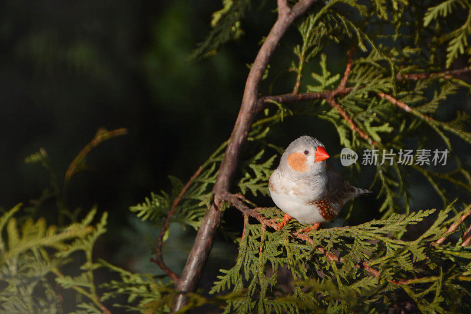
The estimated distance from the small bird located at 309,184 to the tree branch located at 304,237 is 1.3 in.
To fit around the small bird located at 309,184, the fingers should spread 1.8 in.
Depth comparison of the tree branch located at 304,237 and the bare branch located at 166,227: the farther is the bare branch.
